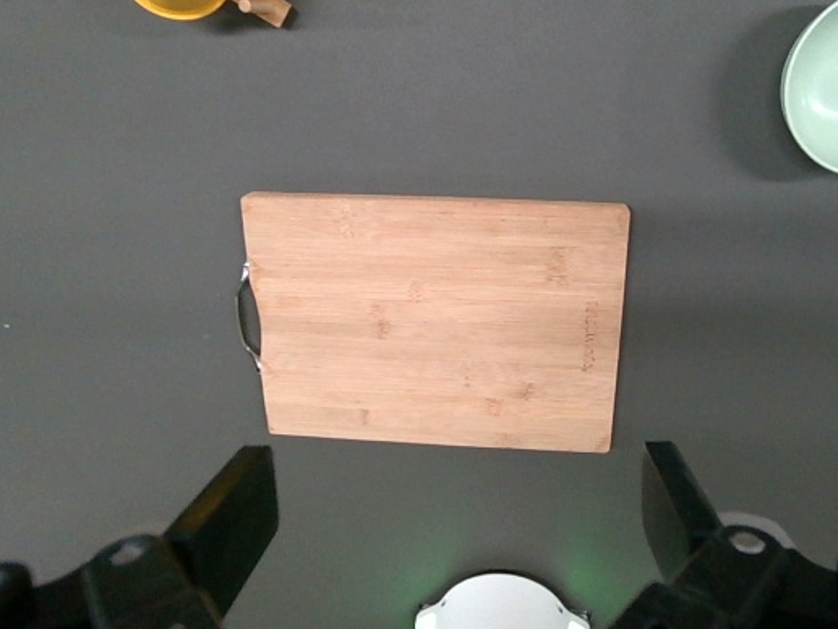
- how far from the board at (425,320) are the gripper tips right now
- 39.7 cm
